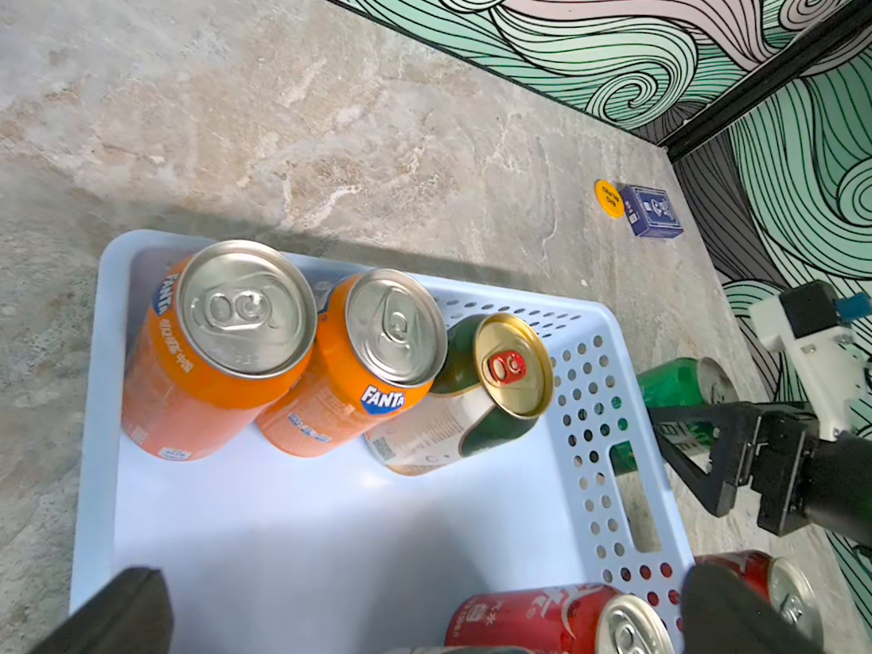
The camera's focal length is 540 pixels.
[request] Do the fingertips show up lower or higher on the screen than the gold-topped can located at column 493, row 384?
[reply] Lower.
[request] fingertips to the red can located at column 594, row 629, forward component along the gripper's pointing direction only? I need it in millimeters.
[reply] 87mm.
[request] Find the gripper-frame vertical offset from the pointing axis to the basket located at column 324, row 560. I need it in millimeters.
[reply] 168mm down.
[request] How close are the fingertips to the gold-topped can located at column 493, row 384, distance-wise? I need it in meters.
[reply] 0.175m.
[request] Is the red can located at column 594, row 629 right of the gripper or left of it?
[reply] Right.
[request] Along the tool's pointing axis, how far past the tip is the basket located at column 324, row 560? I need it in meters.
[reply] 0.136m.
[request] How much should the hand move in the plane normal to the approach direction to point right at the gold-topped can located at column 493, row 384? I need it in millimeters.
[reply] 35mm to the right, 72mm down.
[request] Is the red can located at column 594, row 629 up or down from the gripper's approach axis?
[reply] Down.
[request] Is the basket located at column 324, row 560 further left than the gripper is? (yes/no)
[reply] Yes.
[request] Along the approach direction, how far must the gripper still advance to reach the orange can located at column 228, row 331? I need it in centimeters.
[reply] 10.9cm.
